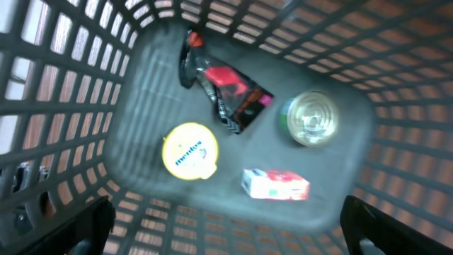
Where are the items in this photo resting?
They are on the flat bottom of a dark grey plastic basket with slotted sides.

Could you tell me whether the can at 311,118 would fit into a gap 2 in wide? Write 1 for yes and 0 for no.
0

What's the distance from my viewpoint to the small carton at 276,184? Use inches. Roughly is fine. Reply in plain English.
The camera is separated from the small carton at 276,184 by 11 in.

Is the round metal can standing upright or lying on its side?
Standing upright

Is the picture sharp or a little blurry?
A little blurry

